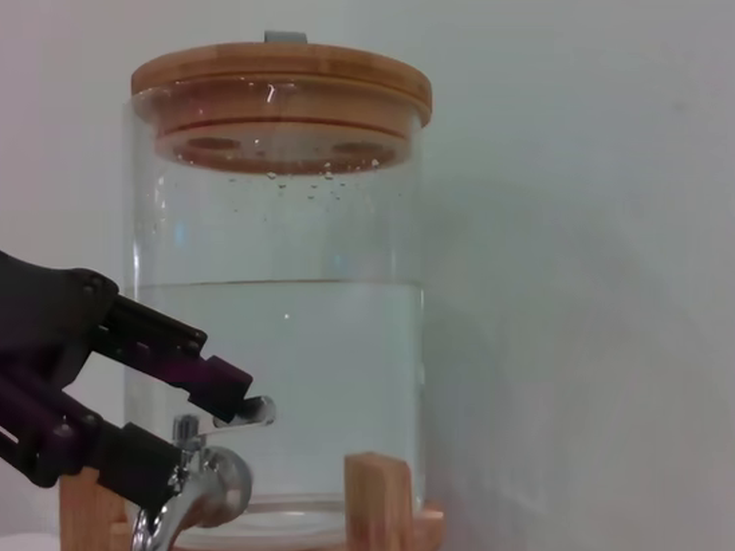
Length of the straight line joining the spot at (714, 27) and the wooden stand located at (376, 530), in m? 0.301 m.
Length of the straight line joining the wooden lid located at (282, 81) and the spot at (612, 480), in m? 0.277 m.
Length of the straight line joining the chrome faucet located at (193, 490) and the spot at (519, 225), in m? 0.249 m.
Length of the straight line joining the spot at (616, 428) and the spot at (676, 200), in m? 0.128 m.
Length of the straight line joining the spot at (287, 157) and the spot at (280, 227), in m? 0.032 m.
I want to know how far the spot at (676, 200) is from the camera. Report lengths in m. 0.424 m.
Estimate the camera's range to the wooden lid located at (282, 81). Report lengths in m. 0.358 m.
